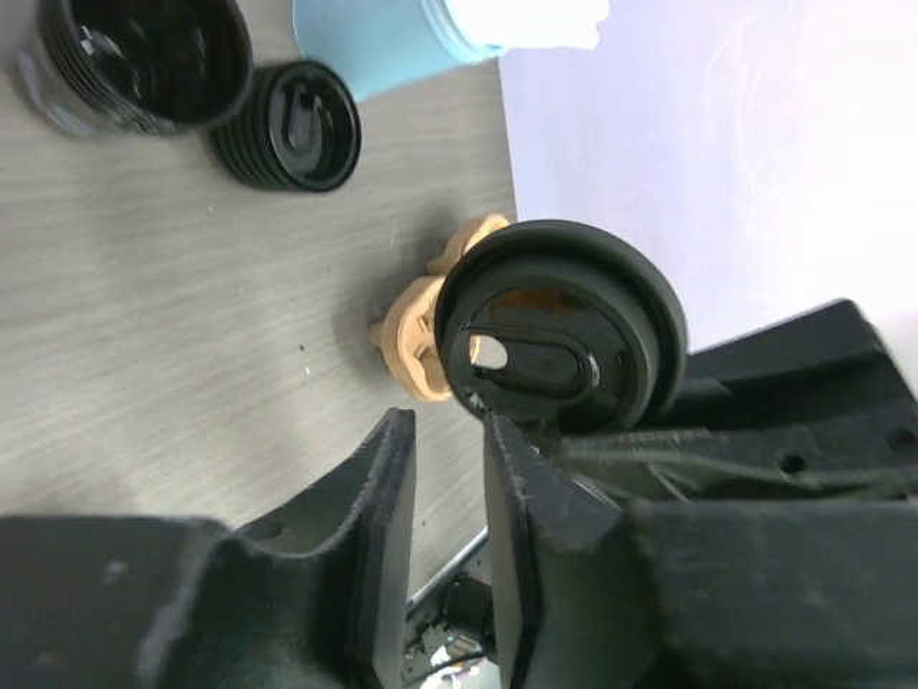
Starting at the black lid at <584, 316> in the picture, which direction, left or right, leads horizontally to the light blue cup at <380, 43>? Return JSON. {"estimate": "left"}
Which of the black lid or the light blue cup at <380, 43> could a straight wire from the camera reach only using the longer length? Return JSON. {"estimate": "the light blue cup"}
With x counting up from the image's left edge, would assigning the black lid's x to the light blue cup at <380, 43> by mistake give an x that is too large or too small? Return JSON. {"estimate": "too large"}
